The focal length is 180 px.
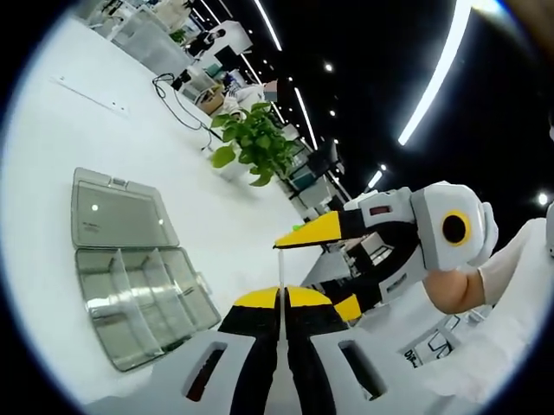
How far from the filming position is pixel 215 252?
35.4 centimetres

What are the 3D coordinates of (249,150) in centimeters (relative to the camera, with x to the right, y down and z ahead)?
(-10.9, -19.2, 60.7)

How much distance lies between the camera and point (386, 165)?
3.709 metres

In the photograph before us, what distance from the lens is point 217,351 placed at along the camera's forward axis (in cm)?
4.9

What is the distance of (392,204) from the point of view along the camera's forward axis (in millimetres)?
135

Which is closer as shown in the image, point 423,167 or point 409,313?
point 409,313

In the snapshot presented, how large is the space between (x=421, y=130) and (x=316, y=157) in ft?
6.505

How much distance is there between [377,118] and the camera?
294.0cm

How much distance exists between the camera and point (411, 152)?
105.16 inches

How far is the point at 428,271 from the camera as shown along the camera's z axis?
0.121 meters

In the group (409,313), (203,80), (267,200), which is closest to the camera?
(267,200)

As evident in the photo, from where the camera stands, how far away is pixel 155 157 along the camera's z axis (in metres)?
0.341

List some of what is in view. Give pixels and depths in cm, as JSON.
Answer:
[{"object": "box", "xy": [139, 298], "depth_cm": 14.8}]

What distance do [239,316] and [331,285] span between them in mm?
3108

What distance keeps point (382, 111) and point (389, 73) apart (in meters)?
0.894

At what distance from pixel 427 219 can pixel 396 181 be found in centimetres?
447.6

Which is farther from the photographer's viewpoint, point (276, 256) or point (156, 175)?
point (276, 256)

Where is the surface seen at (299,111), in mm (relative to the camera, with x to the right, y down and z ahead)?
(583, -2943, 5134)
